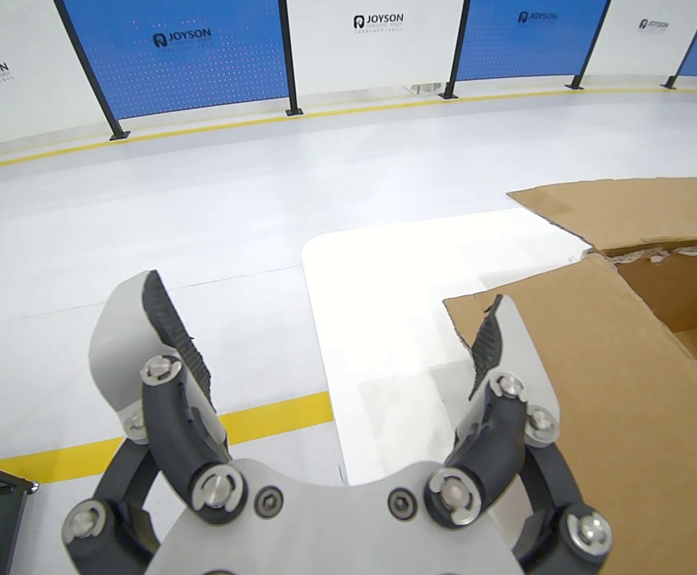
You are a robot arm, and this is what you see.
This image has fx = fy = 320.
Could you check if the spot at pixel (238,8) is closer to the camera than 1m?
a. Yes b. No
b.
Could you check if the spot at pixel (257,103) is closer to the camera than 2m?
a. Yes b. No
b.
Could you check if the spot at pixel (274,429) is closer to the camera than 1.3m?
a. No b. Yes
b.
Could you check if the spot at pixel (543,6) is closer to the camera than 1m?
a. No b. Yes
a.
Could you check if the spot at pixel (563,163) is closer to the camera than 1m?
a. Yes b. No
b.
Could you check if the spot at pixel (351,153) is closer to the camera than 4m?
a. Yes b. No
a.
